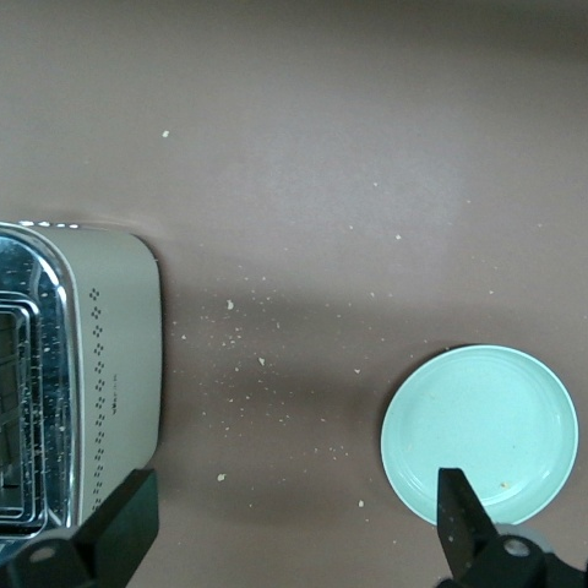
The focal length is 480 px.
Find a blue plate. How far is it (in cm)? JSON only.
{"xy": [484, 410], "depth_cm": 49.2}
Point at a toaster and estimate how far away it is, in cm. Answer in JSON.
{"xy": [48, 309], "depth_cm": 29.5}
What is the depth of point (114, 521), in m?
0.12
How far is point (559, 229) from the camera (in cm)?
47.4
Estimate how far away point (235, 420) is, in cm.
49.7
